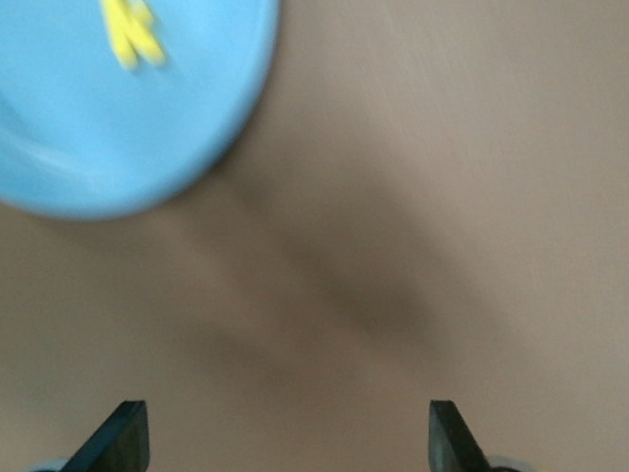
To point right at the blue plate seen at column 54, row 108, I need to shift 4.6 inches left and 4.5 inches up.
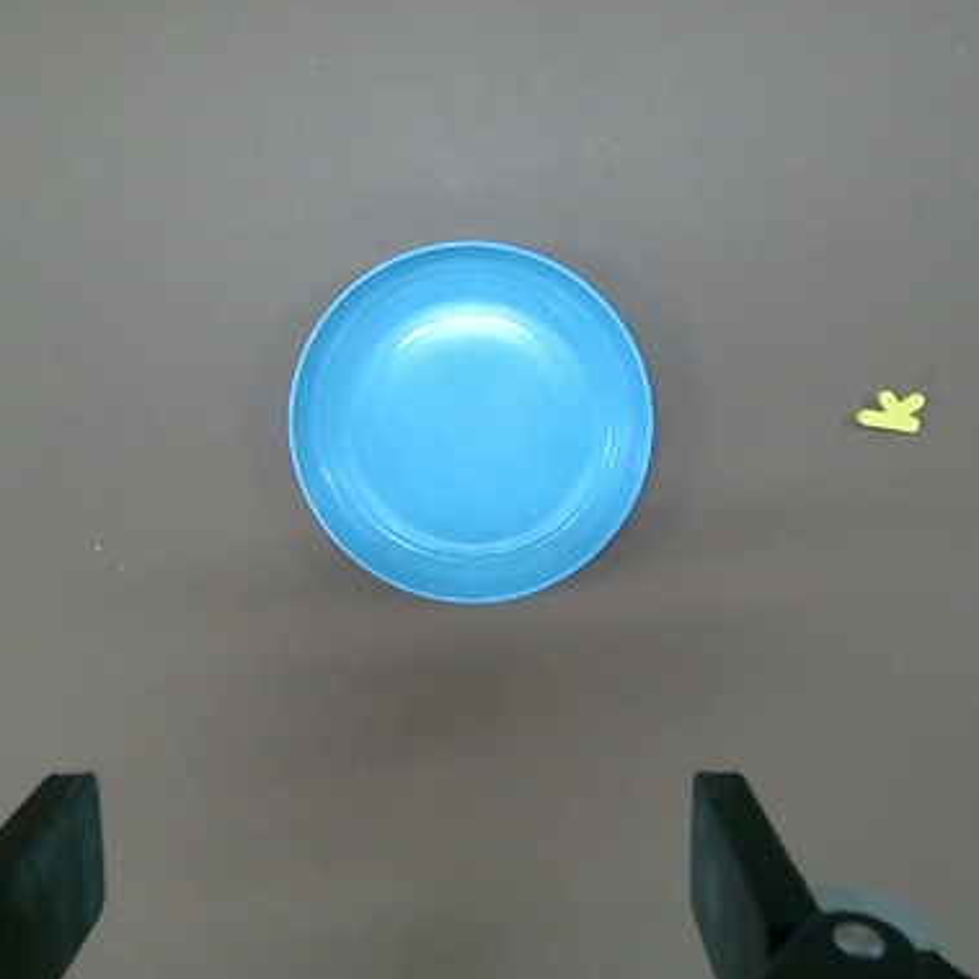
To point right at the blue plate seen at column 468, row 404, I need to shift 0.5 inches right and 1.3 inches up.
